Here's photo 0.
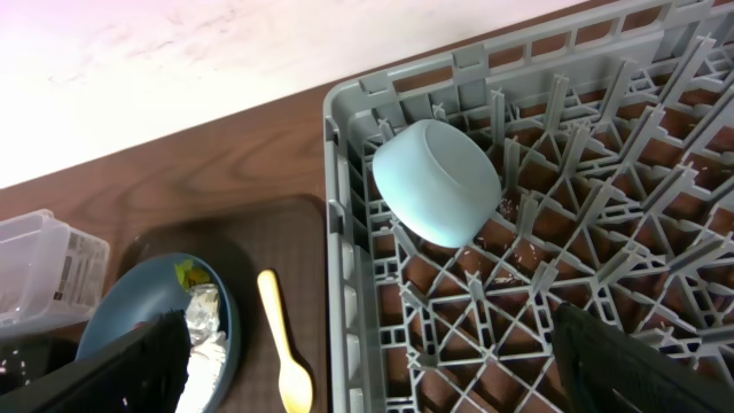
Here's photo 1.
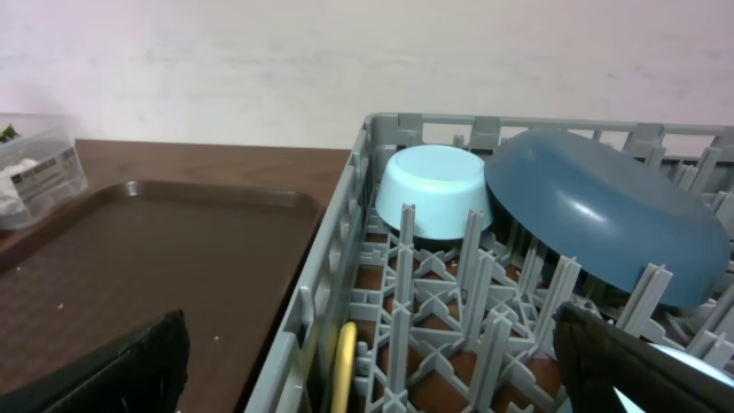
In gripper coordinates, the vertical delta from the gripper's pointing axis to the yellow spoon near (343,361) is 12.4 centimetres down.
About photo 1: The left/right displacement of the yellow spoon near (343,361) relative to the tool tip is 1.4 centimetres left.
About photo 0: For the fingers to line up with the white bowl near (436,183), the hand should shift 5.7 centimetres right.
